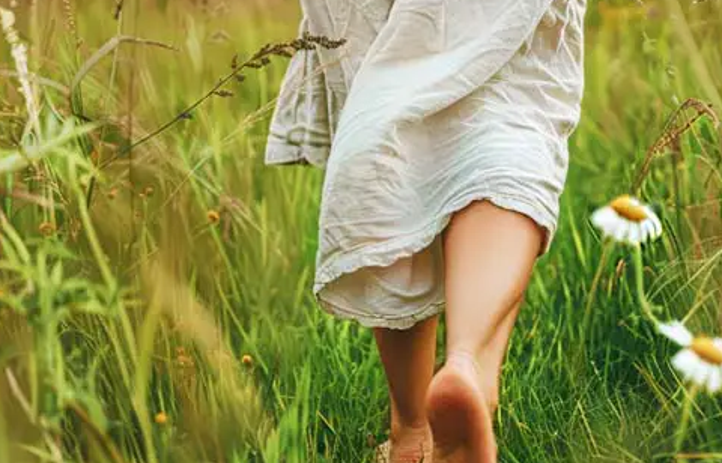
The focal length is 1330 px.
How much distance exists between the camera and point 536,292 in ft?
8.63

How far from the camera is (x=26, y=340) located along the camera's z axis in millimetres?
1544

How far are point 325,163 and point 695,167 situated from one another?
796mm

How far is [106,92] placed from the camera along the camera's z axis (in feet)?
8.43

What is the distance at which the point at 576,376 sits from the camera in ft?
7.36

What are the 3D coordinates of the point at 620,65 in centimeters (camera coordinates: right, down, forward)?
(73, -47, 373)

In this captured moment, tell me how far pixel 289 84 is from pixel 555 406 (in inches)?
27.0

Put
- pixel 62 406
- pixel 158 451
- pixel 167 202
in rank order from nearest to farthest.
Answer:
pixel 62 406
pixel 158 451
pixel 167 202

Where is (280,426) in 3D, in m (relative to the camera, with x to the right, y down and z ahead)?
(-0.11, 0.27, 1.86)

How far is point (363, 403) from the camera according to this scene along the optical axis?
2347 mm

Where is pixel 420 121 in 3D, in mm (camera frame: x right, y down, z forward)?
(83, -154, 1851)

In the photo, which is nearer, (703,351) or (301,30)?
(703,351)

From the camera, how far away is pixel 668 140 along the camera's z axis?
185 cm

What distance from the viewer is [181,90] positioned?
11.3ft

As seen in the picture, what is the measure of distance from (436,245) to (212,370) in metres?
0.38

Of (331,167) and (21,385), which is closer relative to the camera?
(21,385)

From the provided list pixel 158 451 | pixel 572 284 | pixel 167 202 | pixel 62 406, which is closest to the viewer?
pixel 62 406

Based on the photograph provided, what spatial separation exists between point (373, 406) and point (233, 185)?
0.79m

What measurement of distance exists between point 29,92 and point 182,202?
0.67 meters

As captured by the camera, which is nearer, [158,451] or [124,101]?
[158,451]

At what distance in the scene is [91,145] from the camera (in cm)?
277

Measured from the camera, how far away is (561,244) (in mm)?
2764

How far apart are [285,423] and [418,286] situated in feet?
0.90
